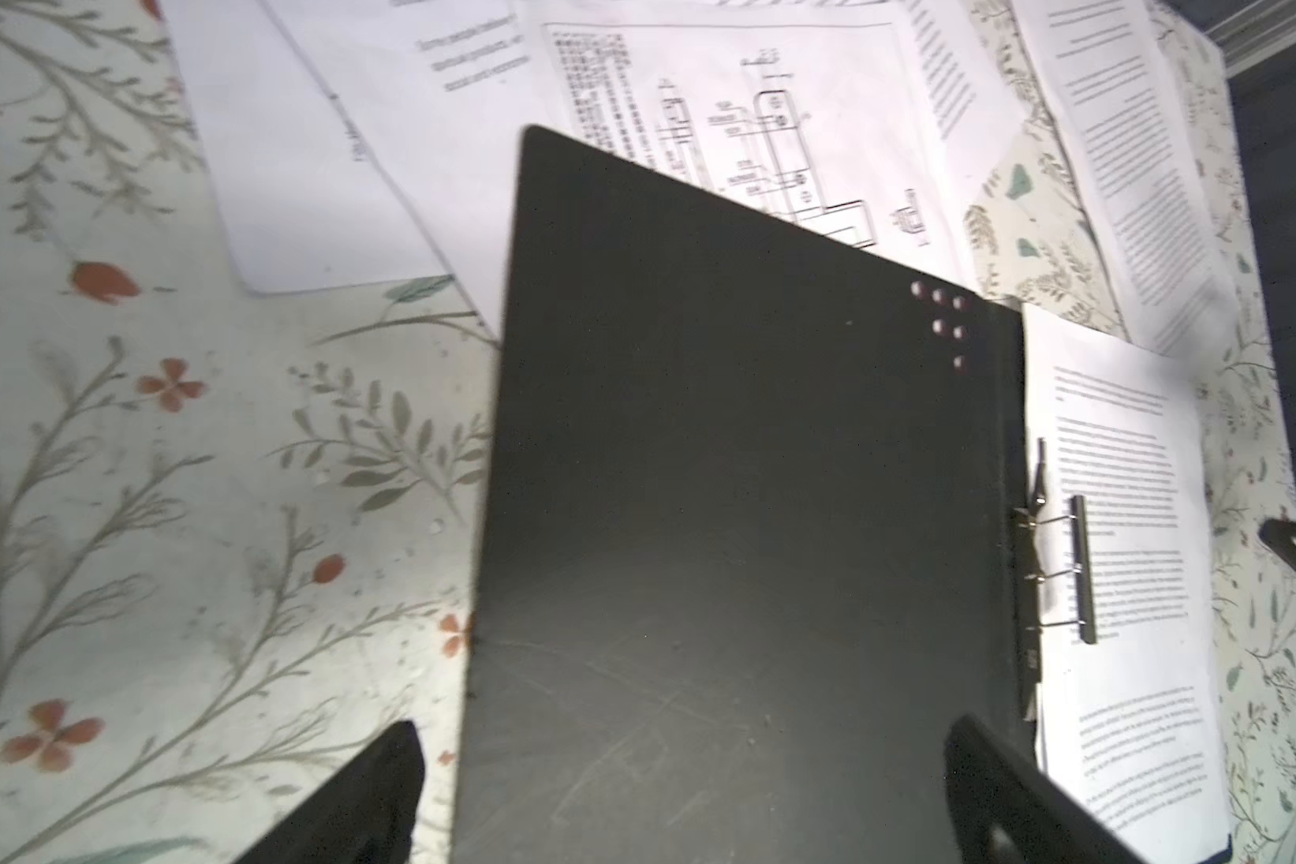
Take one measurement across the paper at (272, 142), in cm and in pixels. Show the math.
True size: about 3.8 cm
Edges: (213, 184), (332, 101)
Size in pixels = sqrt((332 - 213)^2 + (184 - 101)^2) = 145 px
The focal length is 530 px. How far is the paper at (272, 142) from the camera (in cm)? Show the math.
Distance from the camera = focal length * true size / size in pixels = 530 * 3.8 / 145 = 13.9 cm
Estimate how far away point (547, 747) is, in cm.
16.0
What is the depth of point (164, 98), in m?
0.14
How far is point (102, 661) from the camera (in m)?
0.12
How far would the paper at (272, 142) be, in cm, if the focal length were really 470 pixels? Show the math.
Distance from the camera = focal length * true size / size in pixels = 470 * 3.8 / 145 = 12.3 cm
